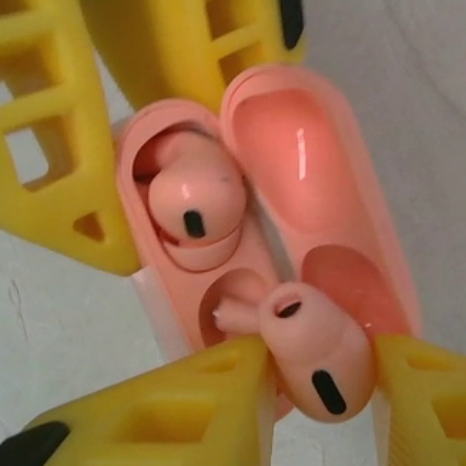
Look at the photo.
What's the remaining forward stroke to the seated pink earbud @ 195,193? Approx. 0.5 centimeters.
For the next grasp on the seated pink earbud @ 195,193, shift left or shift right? Left.
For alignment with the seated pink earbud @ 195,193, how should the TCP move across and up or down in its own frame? 1.9 centimeters to the left and 3.0 centimeters up.
